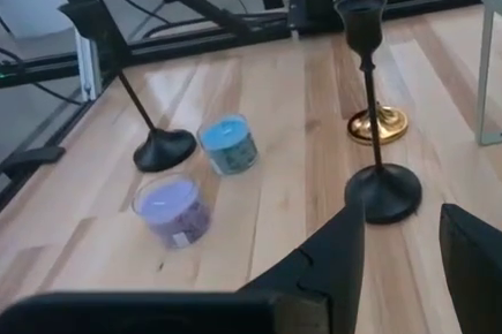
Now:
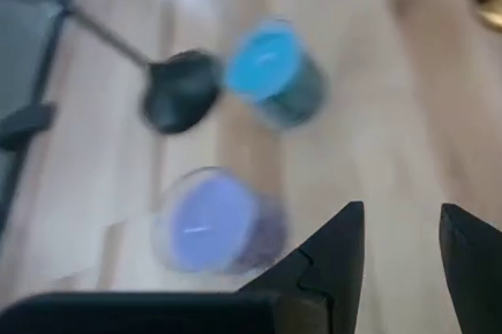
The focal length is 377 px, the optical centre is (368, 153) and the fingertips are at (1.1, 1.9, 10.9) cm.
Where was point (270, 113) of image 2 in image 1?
[219, 163]
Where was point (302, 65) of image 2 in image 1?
[247, 137]
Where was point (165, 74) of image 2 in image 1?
[157, 136]
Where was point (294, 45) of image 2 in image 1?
[245, 127]
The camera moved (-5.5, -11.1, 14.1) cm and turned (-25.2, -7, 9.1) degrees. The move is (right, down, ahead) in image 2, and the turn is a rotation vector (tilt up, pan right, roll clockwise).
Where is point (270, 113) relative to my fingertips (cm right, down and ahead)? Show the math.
In image 1: (219, 163)
Lens distortion: small
Corrected for the turn = (219, 163) rotated by (25.2, 7, -9.1) degrees = (251, 13)
Parallax in y = 13 − 113 = -100 px
Pixels from centre = 13 − 153 = -140 px
Depth = (focal length × move down − pixels from centre × move ahead) ÷ parallax = (377 × (-11.1) − (-140) × 14.1) ÷ (-100) = (-4184.7 − (-1974)) ÷ (-100) = -2210.7 ÷ (-100) = 22.1 cm
Right of the camera = (x − centre x) × depth ÷ focal length = (270 − 368) × 22.1 ÷ 377 = -5.7 cm
Down from the camera = (y − centre y) × depth ÷ focal length = (113 − 153) × 22.1 ÷ 377 = -2.3 cm
From the fingertips = (right, down, depth) − fingertips = (-5.7, -2.3, 22.1) − (1.1, 1.9, 10.9) = (-6.8, -4.2, 11.2) cm
If I closed now, would that point be between the fingertips? no
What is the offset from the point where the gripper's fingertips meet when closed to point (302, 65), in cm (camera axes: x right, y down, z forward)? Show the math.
In image 1: (247, 137)
Lens distortion: small
Corrected for the turn = (247, 137) rotated by (25.2, 7, -9.1) degrees = (271, -21)
Parallax in y = -21 − 65 = -86 px
Pixels from centre = -21 − 153 = -174 px
Depth = (focal length × move down − pixels from centre × move ahead) ÷ parallax = (377 × (-11.1) − (-174) × 14.1) ÷ (-86) = (-4184.7 − (-2453.4)) ÷ (-86) = -1731.3 ÷ (-86) = 20.1 cm
Right of the camera = (x − centre x) × depth ÷ focal length = (302 − 368) × 20.1 ÷ 377 = -3.5 cm
Down from the camera = (y − centre y) × depth ÷ focal length = (65 − 153) × 20.1 ÷ 377 = -4.7 cm
From the fingertips = (right, down, depth) − fingertips = (-3.5, -4.7, 20.1) − (1.1, 1.9, 10.9) = (-4.6, -6.6, 9.2) cm
If I closed now, would that point be between the fingertips? no
